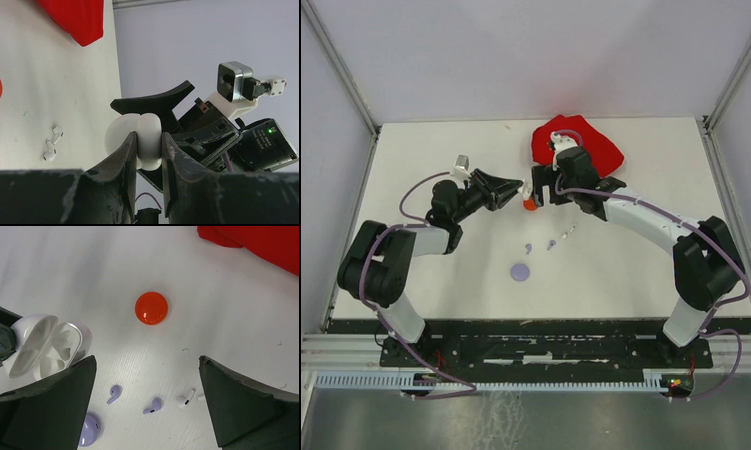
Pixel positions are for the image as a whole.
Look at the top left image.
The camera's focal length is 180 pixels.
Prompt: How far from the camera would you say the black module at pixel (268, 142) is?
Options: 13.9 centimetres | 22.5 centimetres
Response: 22.5 centimetres

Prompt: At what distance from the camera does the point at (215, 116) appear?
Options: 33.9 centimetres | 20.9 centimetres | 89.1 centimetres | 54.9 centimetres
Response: 20.9 centimetres

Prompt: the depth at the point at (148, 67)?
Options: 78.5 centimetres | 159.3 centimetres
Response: 78.5 centimetres

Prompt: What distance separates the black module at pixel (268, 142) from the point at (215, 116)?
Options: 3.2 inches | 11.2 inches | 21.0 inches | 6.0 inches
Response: 3.2 inches

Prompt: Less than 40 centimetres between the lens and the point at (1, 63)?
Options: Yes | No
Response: Yes

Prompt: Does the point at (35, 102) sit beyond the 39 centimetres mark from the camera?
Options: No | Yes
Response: No

